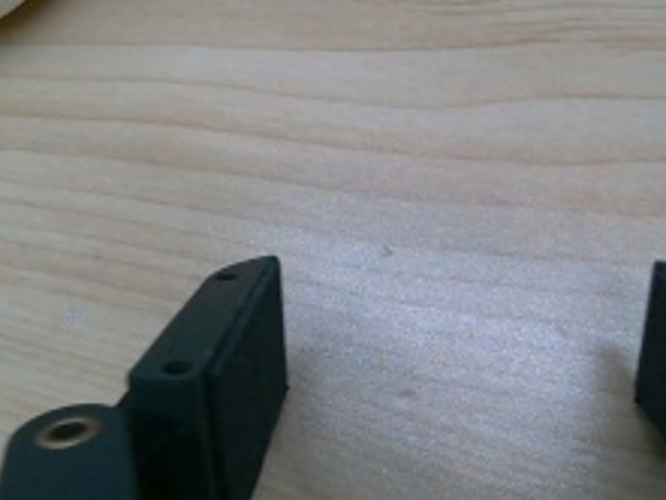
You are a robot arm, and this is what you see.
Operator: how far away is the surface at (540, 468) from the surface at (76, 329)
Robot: 3.2 in
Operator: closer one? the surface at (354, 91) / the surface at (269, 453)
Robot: the surface at (269, 453)
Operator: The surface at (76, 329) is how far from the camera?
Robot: 4.6 in
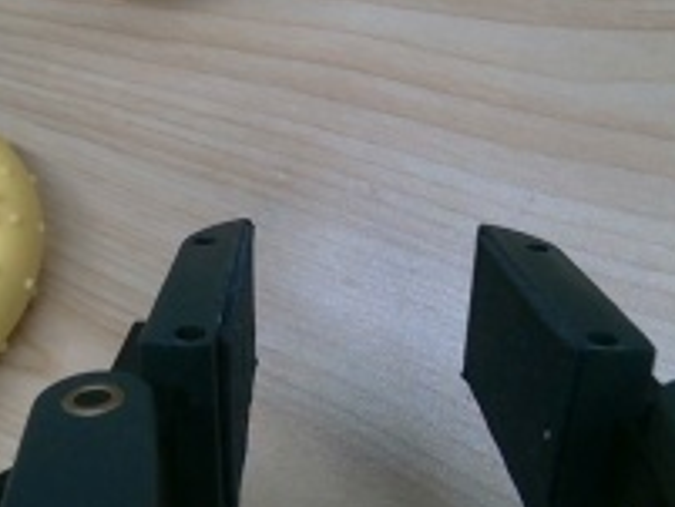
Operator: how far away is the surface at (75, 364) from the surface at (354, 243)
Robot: 2.4 in
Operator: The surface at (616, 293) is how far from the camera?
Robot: 5.8 in
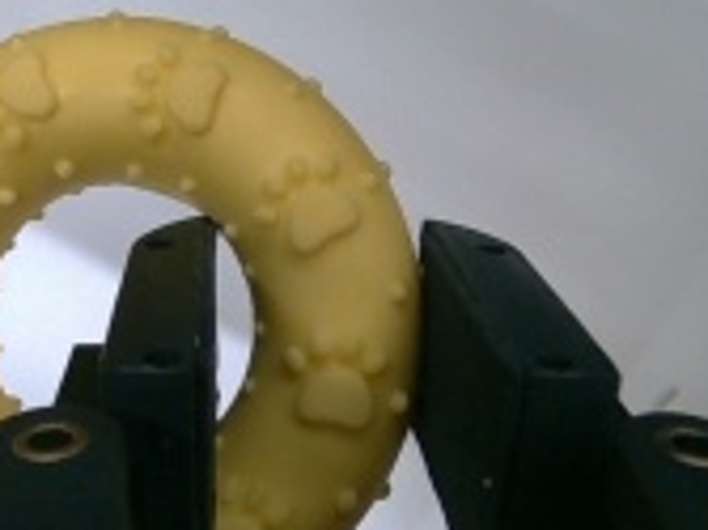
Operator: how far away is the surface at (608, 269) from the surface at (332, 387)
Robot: 6.0 in
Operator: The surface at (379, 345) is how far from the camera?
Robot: 3.7 in
